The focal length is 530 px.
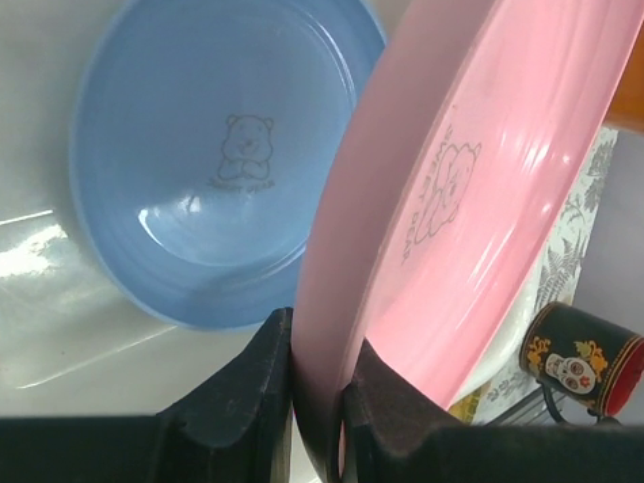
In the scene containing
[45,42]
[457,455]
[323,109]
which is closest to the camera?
[457,455]

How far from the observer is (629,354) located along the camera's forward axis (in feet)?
1.922

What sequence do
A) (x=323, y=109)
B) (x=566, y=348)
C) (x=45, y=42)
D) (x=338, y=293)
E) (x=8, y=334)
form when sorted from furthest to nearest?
(x=566, y=348) → (x=323, y=109) → (x=8, y=334) → (x=45, y=42) → (x=338, y=293)

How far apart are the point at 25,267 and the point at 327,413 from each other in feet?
0.653

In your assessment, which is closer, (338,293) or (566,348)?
(338,293)

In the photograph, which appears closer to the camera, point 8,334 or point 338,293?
point 338,293

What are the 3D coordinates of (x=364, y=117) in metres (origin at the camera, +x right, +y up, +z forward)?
(0.008, 0.022, 0.097)

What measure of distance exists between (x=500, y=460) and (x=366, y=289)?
0.060 m

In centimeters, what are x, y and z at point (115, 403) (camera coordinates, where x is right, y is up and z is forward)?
(-10.5, -8.2, 26.6)

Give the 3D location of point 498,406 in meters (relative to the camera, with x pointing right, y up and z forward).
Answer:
(0.226, -0.211, 0.674)

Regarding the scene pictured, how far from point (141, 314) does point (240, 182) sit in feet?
0.301

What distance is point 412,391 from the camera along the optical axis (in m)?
0.089

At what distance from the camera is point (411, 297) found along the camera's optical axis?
0.205m

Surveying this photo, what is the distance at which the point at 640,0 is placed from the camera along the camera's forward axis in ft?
0.623

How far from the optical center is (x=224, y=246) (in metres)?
0.306

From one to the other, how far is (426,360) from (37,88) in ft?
0.662

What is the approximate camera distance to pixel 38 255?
24.7 cm

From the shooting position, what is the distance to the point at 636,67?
26.6 centimetres

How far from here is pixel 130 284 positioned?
10.15 inches

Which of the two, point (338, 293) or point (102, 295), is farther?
point (102, 295)

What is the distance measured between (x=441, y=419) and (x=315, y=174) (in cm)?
26.6

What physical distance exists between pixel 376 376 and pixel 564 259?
0.630m

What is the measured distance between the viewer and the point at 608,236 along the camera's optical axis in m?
0.707
